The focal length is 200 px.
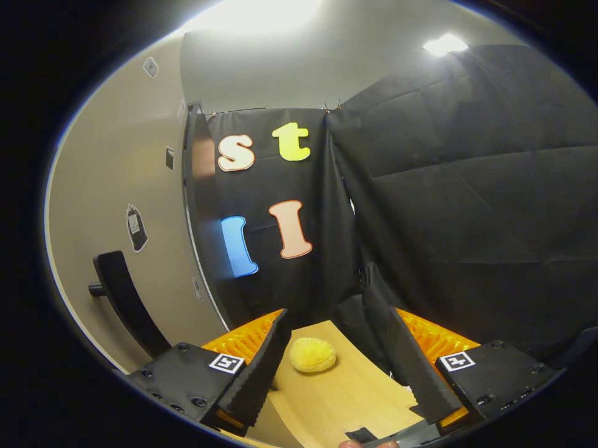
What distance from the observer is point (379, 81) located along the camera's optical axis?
0.69 m

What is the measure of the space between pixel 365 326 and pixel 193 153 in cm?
114.7

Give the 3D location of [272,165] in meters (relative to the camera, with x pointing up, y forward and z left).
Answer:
(0.354, 1.028, 0.151)

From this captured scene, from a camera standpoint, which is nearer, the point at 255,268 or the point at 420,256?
the point at 420,256

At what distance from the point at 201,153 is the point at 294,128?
2.630 feet

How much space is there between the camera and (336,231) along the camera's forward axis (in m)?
1.05

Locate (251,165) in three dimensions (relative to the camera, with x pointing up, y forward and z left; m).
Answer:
(0.345, 0.992, 0.256)

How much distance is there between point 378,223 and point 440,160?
42.8 centimetres

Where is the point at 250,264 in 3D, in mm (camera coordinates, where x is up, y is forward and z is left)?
(-215, 916, 235)

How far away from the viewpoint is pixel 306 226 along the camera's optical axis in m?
1.05

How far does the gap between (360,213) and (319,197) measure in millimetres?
260

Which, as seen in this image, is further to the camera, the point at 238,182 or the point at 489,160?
the point at 238,182

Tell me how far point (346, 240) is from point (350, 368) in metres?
0.70

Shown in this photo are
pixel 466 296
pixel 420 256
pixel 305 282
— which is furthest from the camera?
pixel 305 282

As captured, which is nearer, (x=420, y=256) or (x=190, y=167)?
(x=190, y=167)

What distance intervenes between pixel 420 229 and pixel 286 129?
0.95 meters

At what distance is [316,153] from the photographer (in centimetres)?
111.1

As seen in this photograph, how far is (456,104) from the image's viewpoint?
39.7cm

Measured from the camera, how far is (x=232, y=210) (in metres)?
0.94

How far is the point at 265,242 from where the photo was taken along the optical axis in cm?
98.0

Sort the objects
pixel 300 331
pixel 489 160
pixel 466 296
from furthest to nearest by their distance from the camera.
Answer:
pixel 300 331, pixel 466 296, pixel 489 160

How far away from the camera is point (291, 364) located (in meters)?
0.59

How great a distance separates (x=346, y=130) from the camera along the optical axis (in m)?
0.96
